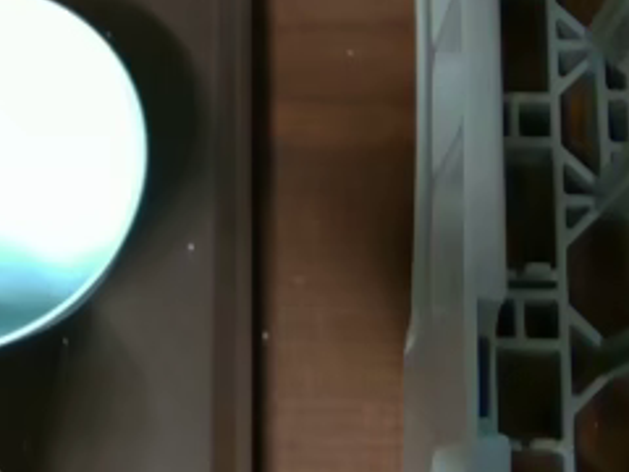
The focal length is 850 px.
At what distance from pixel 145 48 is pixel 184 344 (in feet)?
0.363

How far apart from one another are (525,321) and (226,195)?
0.107 meters

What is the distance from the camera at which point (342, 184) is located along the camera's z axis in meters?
0.294

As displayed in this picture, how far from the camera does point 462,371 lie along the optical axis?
18.0 centimetres

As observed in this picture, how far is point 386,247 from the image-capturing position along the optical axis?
0.287 m

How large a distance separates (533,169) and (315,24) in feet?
0.311

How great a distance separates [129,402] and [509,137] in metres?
0.150

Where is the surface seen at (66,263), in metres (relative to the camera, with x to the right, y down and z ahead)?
(-0.083, 0.009, 0.280)

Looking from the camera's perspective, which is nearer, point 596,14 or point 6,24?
point 6,24

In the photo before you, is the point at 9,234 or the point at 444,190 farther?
the point at 9,234

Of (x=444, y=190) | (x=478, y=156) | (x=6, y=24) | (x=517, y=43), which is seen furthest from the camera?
(x=517, y=43)

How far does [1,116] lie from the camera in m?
0.288

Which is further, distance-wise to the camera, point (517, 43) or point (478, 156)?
point (517, 43)

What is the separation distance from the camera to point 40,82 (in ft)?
0.919

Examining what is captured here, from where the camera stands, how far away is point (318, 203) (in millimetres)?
293

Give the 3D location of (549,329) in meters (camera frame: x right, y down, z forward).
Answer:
(0.071, 0.029, 0.263)

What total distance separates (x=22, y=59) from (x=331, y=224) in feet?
0.378

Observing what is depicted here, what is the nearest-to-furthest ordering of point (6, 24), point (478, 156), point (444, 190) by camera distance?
point (478, 156) → point (444, 190) → point (6, 24)

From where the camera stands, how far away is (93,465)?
0.881 ft

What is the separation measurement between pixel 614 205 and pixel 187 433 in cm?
15.3

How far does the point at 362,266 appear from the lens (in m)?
0.286

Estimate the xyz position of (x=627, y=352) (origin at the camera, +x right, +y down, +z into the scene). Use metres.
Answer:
(0.087, 0.033, 0.241)

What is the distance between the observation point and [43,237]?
0.284m
